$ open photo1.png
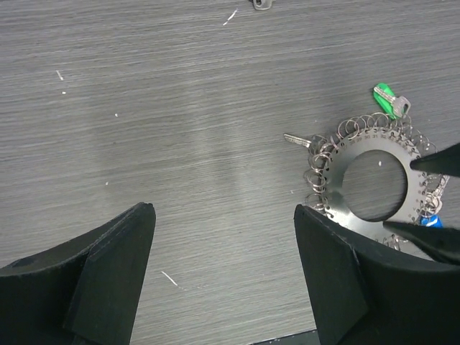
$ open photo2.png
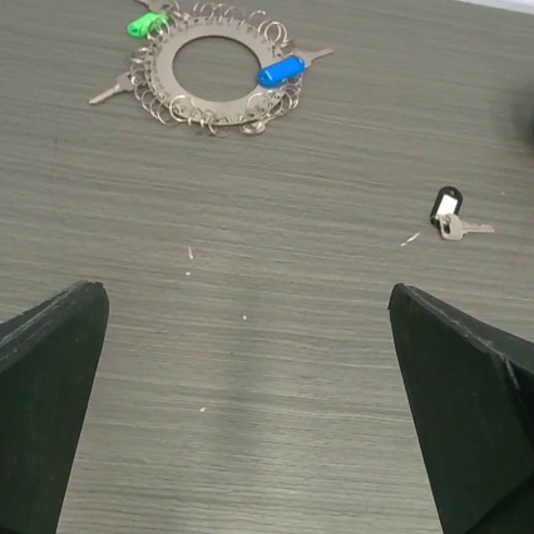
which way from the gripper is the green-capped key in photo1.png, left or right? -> right
